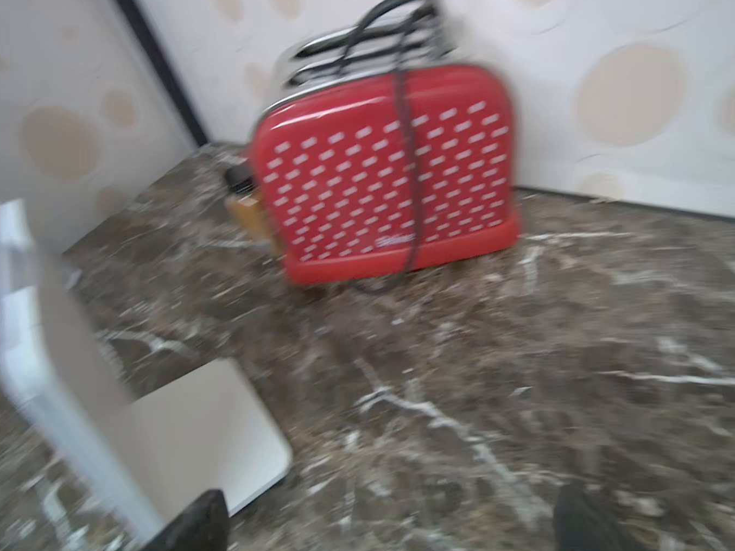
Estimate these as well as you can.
find the forward offset of the red toaster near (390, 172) from the fingertips along the approach axis
Round it.
Answer:
I'd say 28cm.
Gripper-to-red toaster alignment offset, please. Round it.
Answer:
0cm to the left and 4cm up to line up with the red toaster.
